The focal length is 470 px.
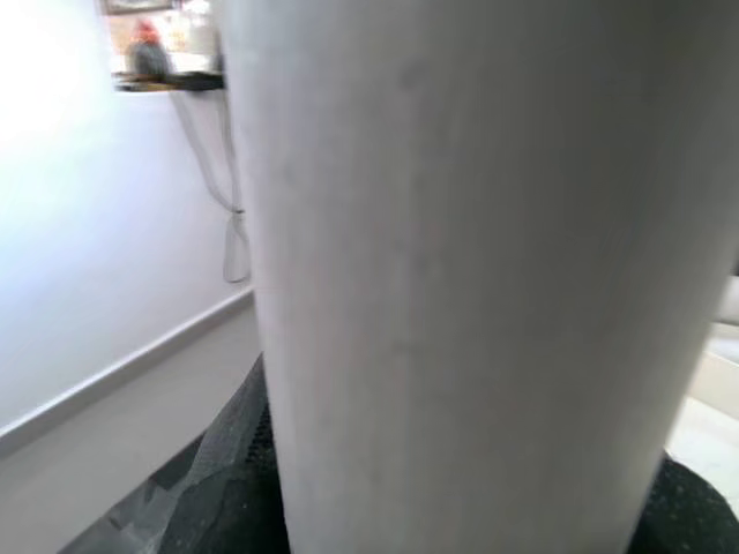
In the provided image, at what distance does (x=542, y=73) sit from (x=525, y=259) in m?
0.016

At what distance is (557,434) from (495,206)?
0.094 feet

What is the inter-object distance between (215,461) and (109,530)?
981 millimetres

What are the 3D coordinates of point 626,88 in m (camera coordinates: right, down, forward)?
(0.022, -0.016, 0.039)

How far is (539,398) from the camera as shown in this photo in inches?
1.99

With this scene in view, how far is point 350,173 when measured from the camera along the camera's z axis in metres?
0.043

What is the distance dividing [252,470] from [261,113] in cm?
4.6

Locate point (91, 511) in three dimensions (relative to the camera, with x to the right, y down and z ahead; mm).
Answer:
(-501, 434, 849)

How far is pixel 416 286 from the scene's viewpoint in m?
0.047

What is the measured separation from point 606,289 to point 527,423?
0.017m

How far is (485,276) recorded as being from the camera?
4.5cm

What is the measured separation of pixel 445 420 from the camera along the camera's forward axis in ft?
0.172

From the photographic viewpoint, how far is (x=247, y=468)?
0.063 meters

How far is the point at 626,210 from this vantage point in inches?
1.67

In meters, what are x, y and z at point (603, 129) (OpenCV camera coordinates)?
(0.020, -0.012, 0.039)

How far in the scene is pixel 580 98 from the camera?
0.038m

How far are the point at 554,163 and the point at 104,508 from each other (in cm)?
104.7

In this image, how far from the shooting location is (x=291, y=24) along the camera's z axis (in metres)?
0.039
